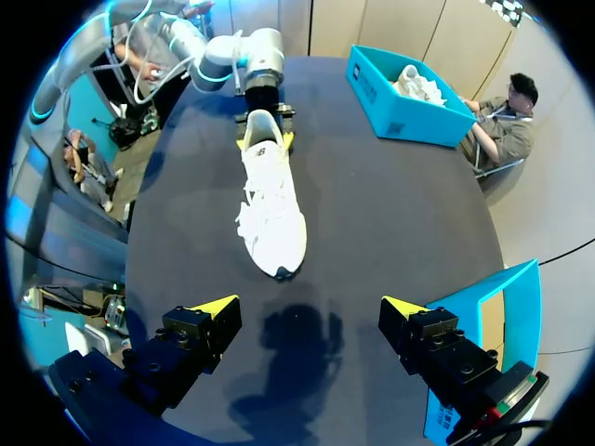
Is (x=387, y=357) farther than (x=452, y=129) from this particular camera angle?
No

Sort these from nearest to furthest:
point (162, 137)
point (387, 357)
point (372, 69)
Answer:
point (387, 357) → point (372, 69) → point (162, 137)

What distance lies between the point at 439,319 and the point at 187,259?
1.273 ft

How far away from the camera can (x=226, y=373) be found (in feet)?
0.83

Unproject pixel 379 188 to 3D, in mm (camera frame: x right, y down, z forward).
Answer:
(147, -85, 393)

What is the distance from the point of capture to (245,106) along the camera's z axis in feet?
1.55

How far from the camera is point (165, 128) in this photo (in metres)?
0.44

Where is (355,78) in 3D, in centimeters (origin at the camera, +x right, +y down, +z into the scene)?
(14.3, -48.0, 48.1)

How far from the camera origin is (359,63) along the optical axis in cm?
42.8

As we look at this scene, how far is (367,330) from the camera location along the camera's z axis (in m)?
0.30

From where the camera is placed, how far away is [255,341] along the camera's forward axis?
11.09 inches

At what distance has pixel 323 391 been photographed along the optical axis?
0.25 m

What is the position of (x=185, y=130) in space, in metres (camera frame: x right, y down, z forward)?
(-0.368, -0.287, 0.436)

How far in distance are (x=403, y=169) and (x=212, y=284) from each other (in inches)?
18.72

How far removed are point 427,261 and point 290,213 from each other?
0.935ft

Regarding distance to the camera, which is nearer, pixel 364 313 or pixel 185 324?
pixel 185 324

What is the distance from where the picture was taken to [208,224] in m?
0.35

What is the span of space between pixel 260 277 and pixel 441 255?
14.37 inches

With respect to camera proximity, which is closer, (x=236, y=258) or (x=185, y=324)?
(x=185, y=324)

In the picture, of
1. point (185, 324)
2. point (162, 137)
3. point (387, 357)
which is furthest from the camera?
point (162, 137)

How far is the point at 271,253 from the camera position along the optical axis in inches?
10.80

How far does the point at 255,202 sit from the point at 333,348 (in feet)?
0.89

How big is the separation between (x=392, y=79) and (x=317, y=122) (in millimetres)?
461
